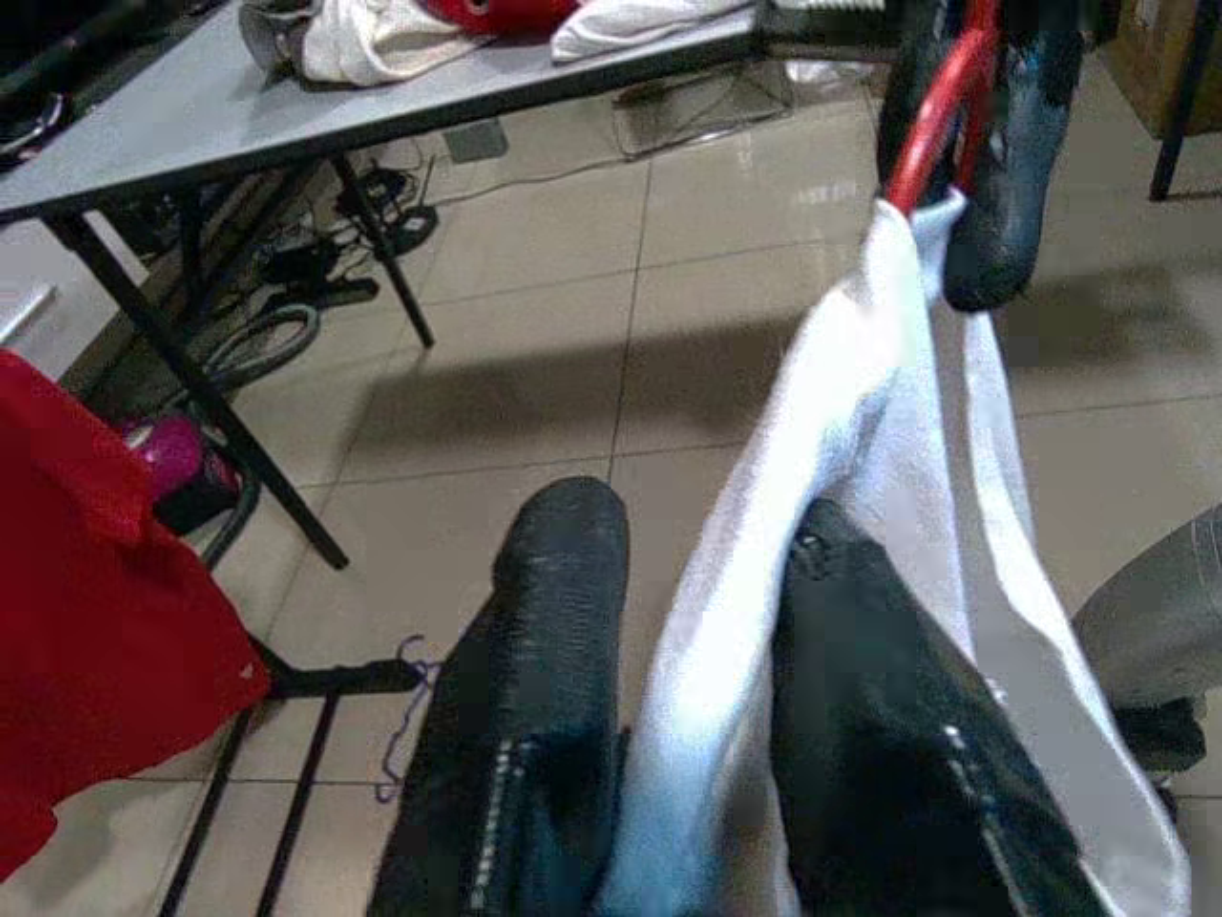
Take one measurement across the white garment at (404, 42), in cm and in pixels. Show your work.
Real span ~ 18.4 cm
Edges: (302, 42), (484, 42)
Apparent span = 484 - 302 = 182 px
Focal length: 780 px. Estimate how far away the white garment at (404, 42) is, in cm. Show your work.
Distance = focal length * real span / apparent span = 780 * 18.4 / 182 = 78.9 cm
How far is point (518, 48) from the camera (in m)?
0.749
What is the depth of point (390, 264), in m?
1.499
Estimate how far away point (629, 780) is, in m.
0.067
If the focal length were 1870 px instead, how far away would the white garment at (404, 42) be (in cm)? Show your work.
Distance = focal length * real span / apparent span = 1870 * 18.4 / 182 = 189.1 cm
